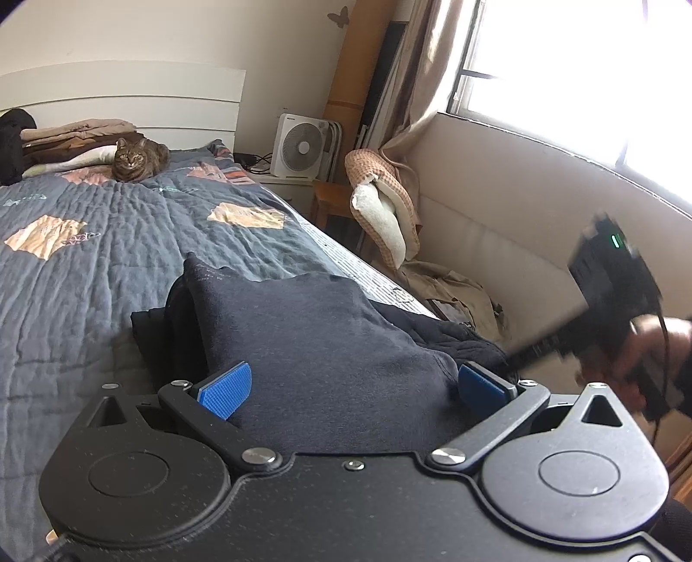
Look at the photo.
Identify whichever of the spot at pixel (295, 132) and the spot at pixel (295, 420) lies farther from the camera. The spot at pixel (295, 132).
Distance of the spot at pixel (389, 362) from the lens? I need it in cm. 25.9 centimetres.
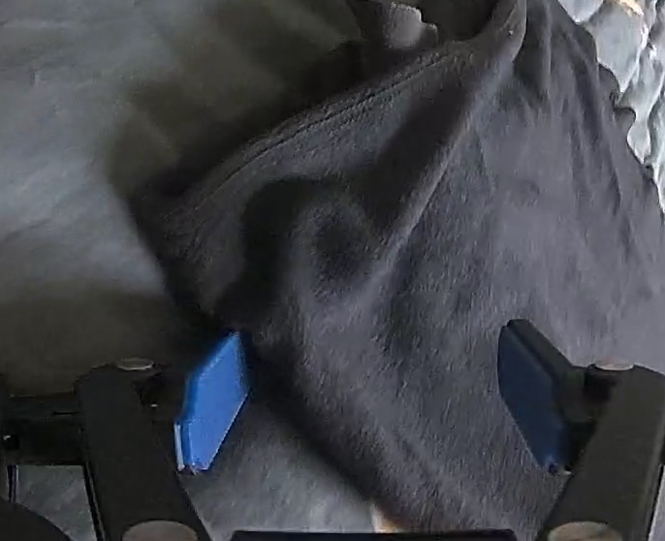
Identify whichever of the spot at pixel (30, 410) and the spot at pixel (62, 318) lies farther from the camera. The spot at pixel (62, 318).
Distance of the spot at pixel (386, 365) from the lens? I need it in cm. 16.5 centimetres.
